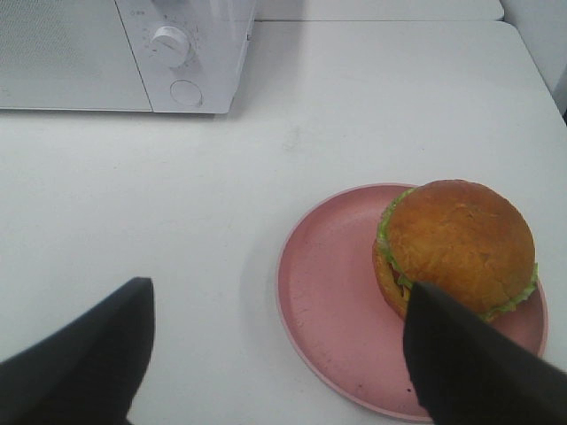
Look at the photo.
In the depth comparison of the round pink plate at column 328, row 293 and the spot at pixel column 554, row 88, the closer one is the round pink plate at column 328, row 293.
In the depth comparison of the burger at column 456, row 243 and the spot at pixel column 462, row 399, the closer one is the spot at pixel column 462, row 399.
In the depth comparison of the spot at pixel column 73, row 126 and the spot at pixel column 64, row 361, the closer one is the spot at pixel column 64, row 361.
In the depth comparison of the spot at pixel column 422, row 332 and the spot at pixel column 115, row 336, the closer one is the spot at pixel column 115, row 336.
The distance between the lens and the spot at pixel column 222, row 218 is 44.4 centimetres.
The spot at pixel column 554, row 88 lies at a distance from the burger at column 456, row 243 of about 37.5 centimetres.
